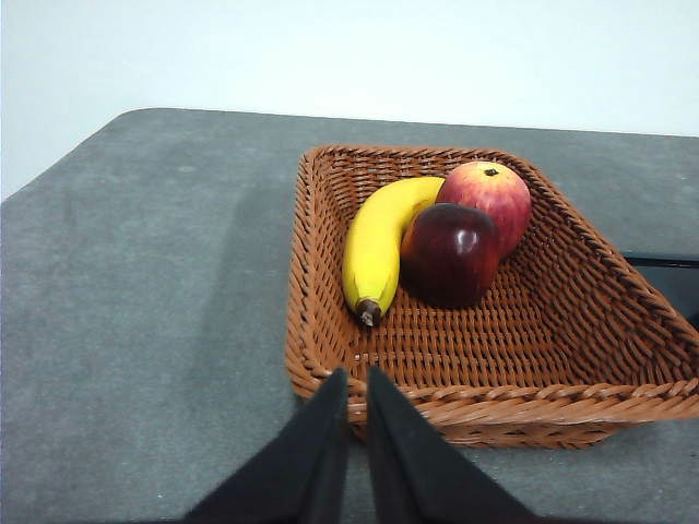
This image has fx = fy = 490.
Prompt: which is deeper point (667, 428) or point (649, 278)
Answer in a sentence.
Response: Of point (667, 428) and point (649, 278), the one farther from the camera is point (649, 278).

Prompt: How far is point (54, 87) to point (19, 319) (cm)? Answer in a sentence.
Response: Point (19, 319) lies at a distance from point (54, 87) of about 50.1 cm.

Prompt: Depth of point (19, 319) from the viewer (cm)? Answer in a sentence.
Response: From the lens, point (19, 319) is about 31.9 cm away.

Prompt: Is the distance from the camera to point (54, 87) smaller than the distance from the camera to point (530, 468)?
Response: No

